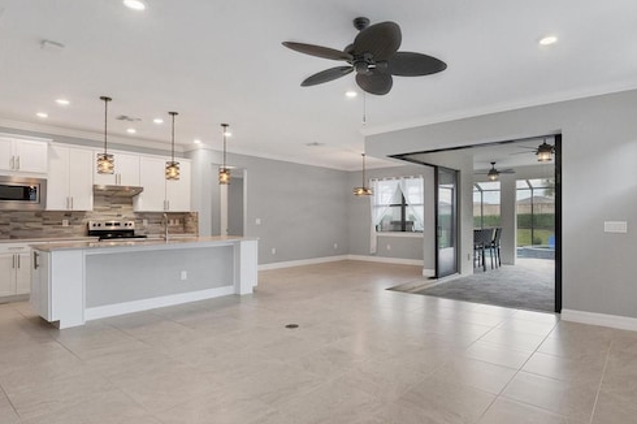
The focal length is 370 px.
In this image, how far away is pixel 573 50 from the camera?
3.17 metres

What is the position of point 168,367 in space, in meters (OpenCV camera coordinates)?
(-1.22, 1.28, 3.19)

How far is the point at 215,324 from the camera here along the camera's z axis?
4.42 meters

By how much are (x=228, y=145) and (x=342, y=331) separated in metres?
5.11

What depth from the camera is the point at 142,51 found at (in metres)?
3.55

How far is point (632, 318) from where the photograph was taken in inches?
149

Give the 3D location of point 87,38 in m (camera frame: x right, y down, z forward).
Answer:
(-1.92, -1.46, 3.34)

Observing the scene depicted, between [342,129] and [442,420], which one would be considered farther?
[342,129]

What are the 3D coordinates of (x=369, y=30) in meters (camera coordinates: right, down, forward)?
(0.33, -1.13, 2.31)

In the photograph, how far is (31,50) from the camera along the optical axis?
11.8ft

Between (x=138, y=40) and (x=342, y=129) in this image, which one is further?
(x=342, y=129)

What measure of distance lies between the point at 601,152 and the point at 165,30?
460cm

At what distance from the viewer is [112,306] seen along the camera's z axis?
4942 mm

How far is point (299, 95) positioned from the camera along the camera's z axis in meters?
4.66

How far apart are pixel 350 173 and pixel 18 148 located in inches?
288

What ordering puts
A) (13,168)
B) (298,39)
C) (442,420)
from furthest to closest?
(13,168)
(298,39)
(442,420)

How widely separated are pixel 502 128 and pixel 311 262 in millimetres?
6195

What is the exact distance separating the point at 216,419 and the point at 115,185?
5629 millimetres

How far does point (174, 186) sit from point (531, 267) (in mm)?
8355

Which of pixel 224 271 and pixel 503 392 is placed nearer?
pixel 503 392

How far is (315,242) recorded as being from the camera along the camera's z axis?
9.99 meters

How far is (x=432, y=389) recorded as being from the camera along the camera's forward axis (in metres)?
2.61

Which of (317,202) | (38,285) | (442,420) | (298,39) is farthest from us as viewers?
(317,202)
